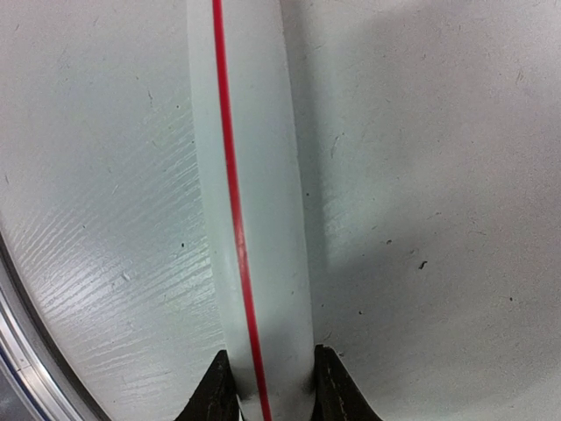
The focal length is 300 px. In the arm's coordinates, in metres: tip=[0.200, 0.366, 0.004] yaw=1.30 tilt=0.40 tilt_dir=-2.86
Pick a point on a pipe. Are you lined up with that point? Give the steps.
Pipe: at (238, 65)
Going straight down, the gripper lands at: (280, 362)
Offset right in the picture ≈ -0.009 m
Offset up in the picture ≈ 0.092 m
Picture right, in the arm's axes = (cos(yaw), sin(yaw)) = (cos(1.30), sin(1.30)) = (0.267, 0.964)
Picture up, in the arm's axes = (-sin(yaw), cos(yaw)) = (-0.964, 0.267)
Move = offset right × picture right + offset up × picture up = -0.009 × (0.267, 0.964) + 0.092 × (-0.964, 0.267) = (-0.091, 0.016) m
Target = tip + move = (0.200, 0.366) + (-0.091, 0.016) = (0.109, 0.382) m
Length of the move = √((-0.091)² + 0.016²) = 0.092 m
Lined up (within 0.02 m)? 0.092 ≥ 0.02, so no
